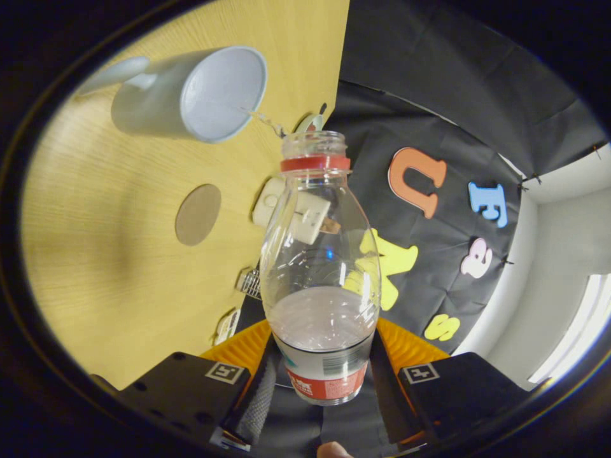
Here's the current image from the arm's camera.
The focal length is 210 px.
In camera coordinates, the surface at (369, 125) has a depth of 79.6cm.
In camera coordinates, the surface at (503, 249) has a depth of 87.3cm.
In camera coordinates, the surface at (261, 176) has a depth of 44.8cm.
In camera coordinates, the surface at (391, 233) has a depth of 82.8cm.
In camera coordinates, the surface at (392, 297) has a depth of 85.8cm.
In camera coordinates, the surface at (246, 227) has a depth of 49.9cm.
